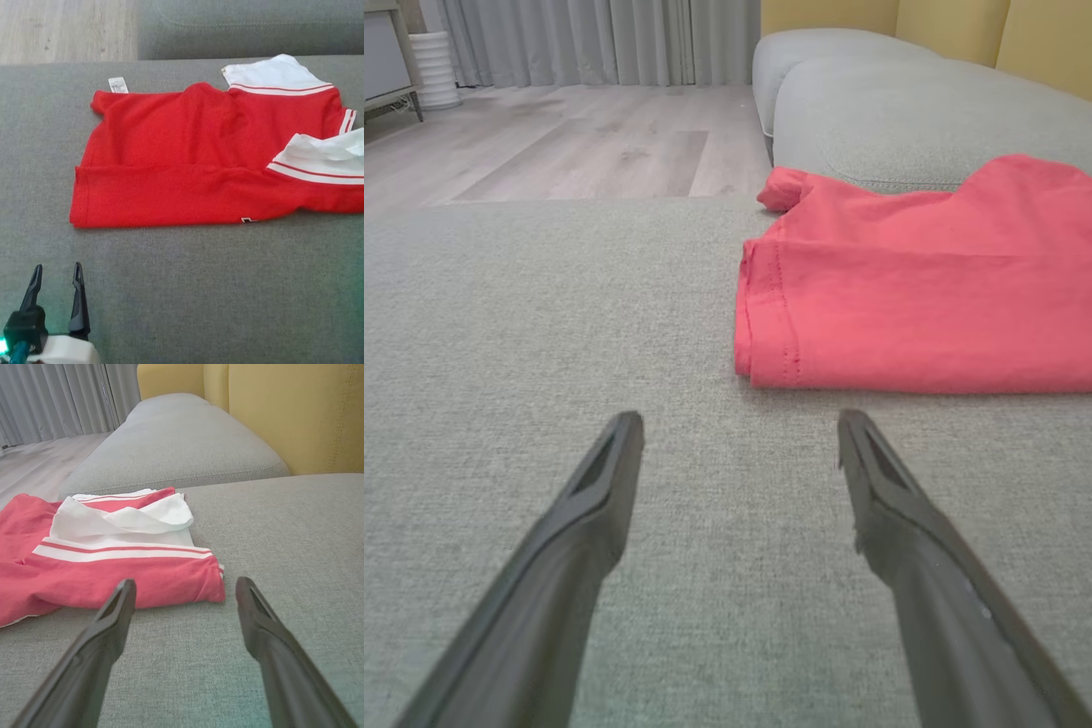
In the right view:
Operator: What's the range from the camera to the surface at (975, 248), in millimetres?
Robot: 276 mm.
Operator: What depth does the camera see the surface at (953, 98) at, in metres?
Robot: 0.759 m.
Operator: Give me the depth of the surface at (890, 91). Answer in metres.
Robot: 0.829 m.
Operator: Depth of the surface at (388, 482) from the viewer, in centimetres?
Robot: 16.7 cm.
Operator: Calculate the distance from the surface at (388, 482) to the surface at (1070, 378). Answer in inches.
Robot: 9.7 in.
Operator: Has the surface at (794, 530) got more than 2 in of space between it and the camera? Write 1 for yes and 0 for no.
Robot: 1
